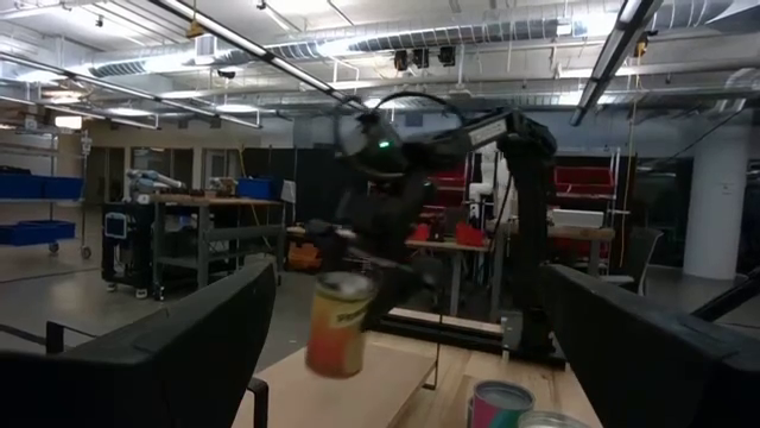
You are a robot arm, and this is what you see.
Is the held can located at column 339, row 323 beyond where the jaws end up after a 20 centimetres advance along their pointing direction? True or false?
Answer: true
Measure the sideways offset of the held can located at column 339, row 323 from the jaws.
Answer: Roughly 56 millimetres left.
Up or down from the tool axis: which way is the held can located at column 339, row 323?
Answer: Move down.
